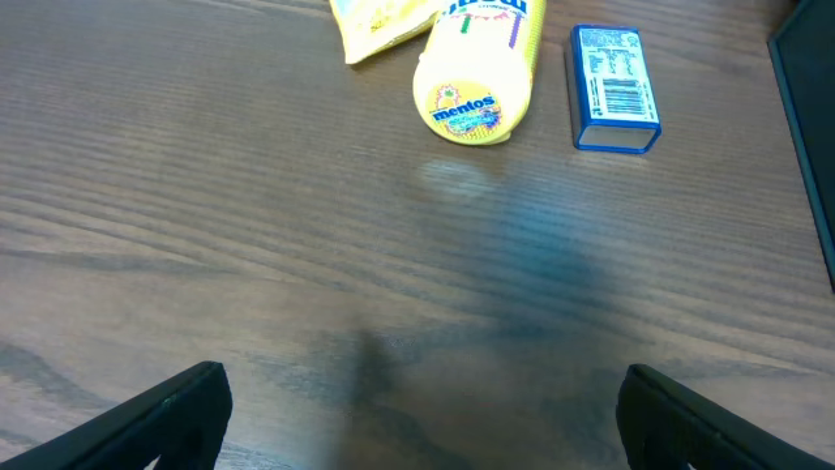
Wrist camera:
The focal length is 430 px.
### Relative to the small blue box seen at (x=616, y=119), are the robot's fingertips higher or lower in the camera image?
lower

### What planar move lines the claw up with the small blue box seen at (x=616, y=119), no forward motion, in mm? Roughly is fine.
right by 98 millimeters, up by 32 millimeters

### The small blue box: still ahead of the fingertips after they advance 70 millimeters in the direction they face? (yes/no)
yes

